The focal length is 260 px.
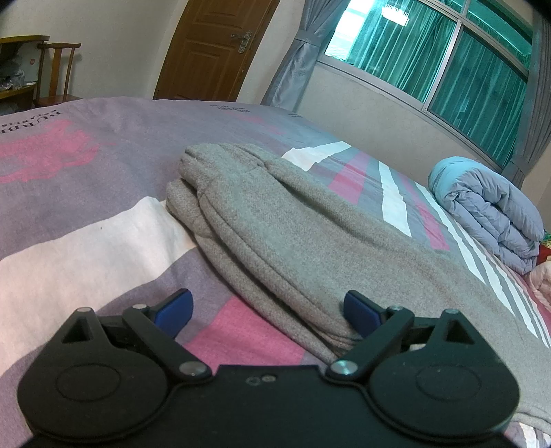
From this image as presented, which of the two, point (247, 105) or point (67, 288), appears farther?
point (247, 105)

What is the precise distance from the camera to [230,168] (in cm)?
19.2

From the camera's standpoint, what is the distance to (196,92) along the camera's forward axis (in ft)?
5.473

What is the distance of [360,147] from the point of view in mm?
1521

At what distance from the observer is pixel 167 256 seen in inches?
5.80

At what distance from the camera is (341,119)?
1494mm

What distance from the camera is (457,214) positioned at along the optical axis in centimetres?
70.4

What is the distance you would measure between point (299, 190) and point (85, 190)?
0.175 m

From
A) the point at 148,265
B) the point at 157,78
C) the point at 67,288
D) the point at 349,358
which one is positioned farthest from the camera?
the point at 157,78

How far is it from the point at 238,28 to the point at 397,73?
1.143m

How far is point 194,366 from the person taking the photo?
0.197ft

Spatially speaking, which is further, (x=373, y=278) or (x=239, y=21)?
(x=239, y=21)

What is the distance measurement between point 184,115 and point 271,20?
5.133ft

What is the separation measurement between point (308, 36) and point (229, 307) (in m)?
1.686

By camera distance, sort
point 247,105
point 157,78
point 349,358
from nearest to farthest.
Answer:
point 349,358 → point 247,105 → point 157,78

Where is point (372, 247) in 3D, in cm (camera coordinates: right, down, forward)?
(9.0, 1.0, 21.3)

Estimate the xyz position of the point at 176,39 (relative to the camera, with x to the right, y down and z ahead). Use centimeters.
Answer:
(-74.4, -156.9, 151.3)

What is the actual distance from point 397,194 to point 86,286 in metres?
0.621

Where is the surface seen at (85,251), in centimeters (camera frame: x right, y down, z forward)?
(-10.3, 0.9, 11.8)

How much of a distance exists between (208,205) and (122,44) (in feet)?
6.639

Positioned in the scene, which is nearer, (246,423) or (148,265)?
(246,423)

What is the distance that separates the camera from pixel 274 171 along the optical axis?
8.65 inches

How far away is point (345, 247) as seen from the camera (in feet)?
0.657
